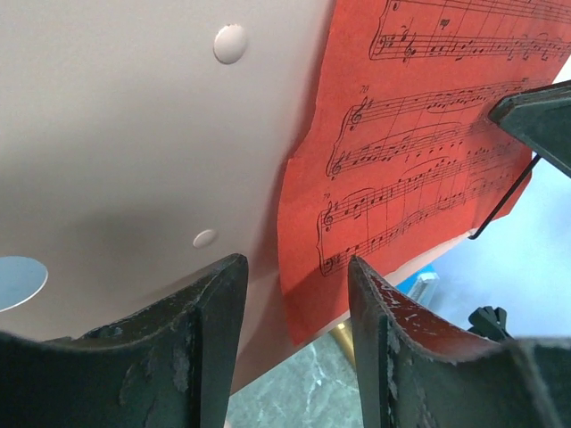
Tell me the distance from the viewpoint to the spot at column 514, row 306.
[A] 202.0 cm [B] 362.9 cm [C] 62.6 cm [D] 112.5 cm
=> [C] 62.6 cm
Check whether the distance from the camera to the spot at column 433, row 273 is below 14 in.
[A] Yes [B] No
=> [B] No
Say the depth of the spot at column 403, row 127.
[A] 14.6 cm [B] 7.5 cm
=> [A] 14.6 cm
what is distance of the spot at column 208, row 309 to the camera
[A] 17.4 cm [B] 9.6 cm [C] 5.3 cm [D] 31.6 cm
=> [B] 9.6 cm
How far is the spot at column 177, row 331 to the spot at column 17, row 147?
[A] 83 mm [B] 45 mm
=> [B] 45 mm
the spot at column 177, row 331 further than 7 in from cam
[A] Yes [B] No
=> [B] No
